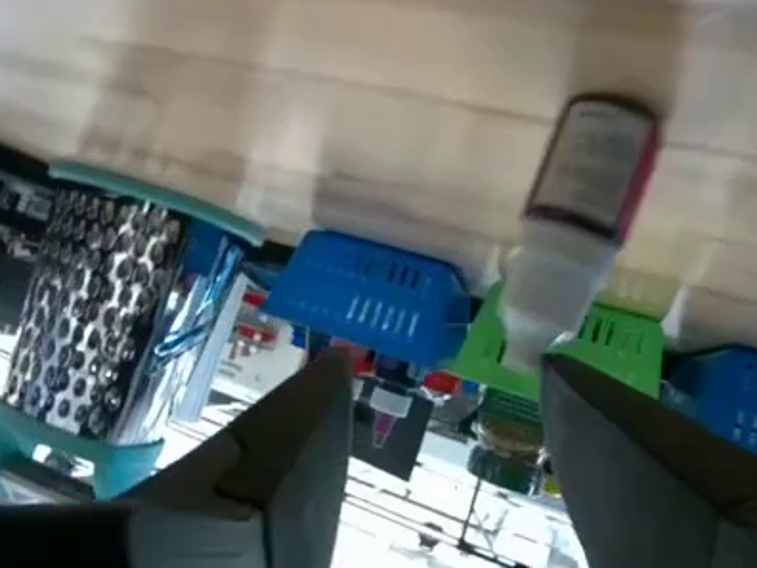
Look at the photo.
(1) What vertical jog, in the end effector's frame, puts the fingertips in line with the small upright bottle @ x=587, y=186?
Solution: The gripper should go 3.2 centimetres up.
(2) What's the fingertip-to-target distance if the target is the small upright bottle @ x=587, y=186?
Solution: Estimated at 4.1 centimetres.
